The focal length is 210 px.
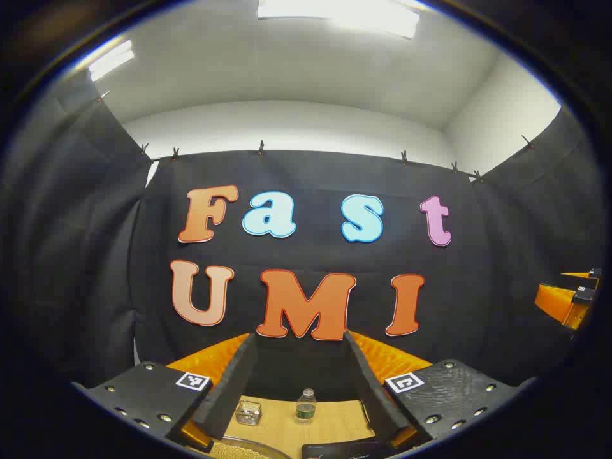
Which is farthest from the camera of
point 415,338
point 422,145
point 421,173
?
point 422,145

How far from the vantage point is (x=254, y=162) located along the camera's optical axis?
748 mm

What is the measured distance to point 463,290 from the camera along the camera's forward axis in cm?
61.9

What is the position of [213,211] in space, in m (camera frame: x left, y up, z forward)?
(0.336, 0.074, 0.684)

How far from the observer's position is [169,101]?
1110 mm

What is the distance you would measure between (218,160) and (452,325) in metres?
1.23

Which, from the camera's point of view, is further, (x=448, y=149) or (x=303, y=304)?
(x=448, y=149)

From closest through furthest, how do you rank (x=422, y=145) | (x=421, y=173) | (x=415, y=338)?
(x=415, y=338), (x=421, y=173), (x=422, y=145)

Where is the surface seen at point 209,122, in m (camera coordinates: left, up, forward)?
(0.703, 0.903, 1.192)

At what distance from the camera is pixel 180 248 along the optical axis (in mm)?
644

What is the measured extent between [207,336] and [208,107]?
1.72 m

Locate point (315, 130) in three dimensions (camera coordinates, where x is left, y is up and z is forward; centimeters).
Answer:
(-7.4, 77.6, 125.5)

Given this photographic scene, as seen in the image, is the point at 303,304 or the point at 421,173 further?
the point at 421,173

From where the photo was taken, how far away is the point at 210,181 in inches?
28.28

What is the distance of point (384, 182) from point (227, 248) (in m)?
0.65

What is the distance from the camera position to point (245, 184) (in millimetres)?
726

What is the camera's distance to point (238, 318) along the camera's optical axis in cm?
59.1

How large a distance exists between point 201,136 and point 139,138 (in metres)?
0.69

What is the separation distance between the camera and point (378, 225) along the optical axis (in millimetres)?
690

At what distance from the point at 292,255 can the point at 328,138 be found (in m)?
1.02

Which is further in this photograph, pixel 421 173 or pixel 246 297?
pixel 421 173

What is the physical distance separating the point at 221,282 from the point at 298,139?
1.10 meters

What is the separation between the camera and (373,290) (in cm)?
61.6
